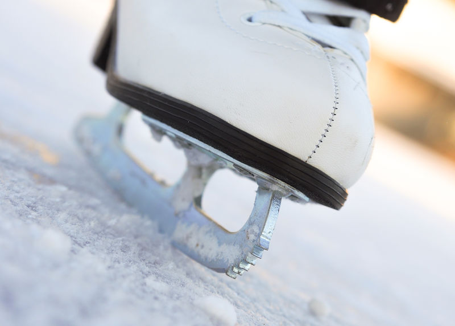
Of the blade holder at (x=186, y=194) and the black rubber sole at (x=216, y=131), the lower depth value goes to the black rubber sole.
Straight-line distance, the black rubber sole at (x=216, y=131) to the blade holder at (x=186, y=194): 4.1 in.
